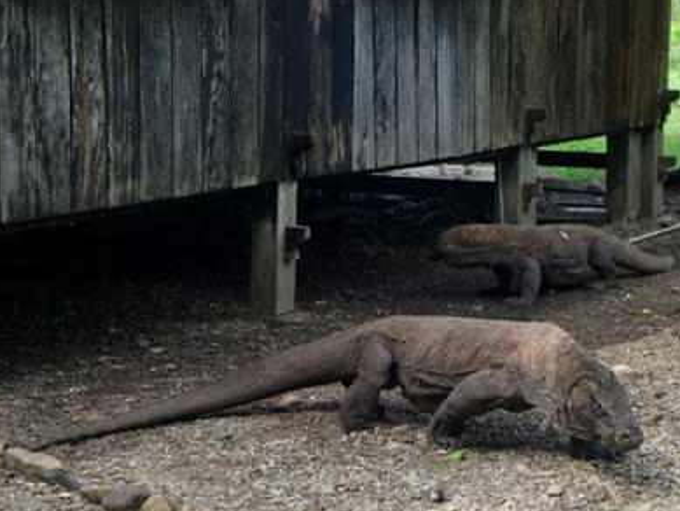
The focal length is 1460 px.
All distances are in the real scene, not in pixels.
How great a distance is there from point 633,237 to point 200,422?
6729mm

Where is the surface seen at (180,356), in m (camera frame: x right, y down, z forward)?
(-0.93, 0.59, 8.57)

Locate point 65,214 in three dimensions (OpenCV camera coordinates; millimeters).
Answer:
(-1437, -215, 7734)

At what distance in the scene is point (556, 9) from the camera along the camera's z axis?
12.0 m

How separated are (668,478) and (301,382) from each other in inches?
74.4

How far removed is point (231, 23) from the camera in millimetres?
8727

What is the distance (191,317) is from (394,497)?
3.76 meters

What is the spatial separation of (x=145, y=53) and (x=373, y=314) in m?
2.61

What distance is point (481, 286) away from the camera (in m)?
11.0

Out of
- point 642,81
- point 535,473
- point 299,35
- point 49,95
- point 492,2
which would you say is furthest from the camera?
point 642,81

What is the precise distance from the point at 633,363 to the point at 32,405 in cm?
338

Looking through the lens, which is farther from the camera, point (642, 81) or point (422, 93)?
point (642, 81)

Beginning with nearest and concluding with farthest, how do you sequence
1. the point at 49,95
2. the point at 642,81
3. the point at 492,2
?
the point at 49,95 < the point at 492,2 < the point at 642,81

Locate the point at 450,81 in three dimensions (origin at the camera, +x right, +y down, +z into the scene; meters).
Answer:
(0.82, -1.29, 10.76)

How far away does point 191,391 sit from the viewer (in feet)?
23.8

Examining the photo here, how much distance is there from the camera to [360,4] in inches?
384

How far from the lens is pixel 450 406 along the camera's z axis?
260 inches

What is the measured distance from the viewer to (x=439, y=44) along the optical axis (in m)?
10.6

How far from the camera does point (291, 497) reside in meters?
5.97

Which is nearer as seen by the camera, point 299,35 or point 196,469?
point 196,469

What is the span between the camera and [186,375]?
8.14 m

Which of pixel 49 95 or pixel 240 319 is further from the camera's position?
pixel 240 319

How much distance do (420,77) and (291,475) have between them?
4.76 metres
